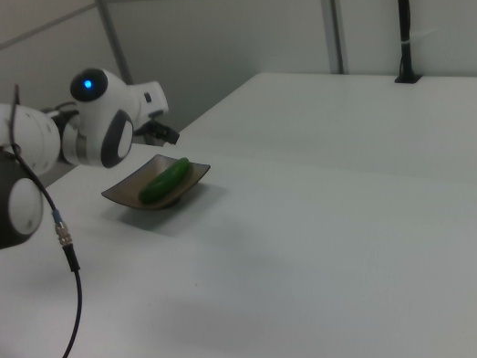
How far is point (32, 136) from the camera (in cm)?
77.0
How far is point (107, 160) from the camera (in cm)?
102.8
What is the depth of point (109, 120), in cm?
101.7
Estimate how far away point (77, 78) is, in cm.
100.0
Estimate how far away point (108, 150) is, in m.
1.02
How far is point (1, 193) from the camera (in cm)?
63.6
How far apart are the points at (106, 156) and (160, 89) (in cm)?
20.4
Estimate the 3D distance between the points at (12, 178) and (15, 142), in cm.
10.5
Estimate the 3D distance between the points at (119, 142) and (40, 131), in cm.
24.0
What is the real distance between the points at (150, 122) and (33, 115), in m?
0.41
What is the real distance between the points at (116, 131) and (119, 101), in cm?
5.6
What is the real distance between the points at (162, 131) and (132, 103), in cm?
14.5
